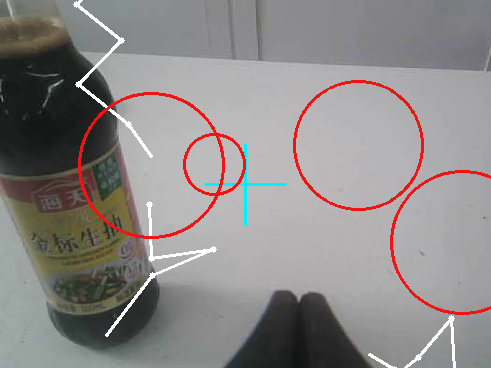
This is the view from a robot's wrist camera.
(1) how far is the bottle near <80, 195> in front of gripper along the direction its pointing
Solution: approx. 112 mm
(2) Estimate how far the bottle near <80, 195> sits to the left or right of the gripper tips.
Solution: 103 mm left
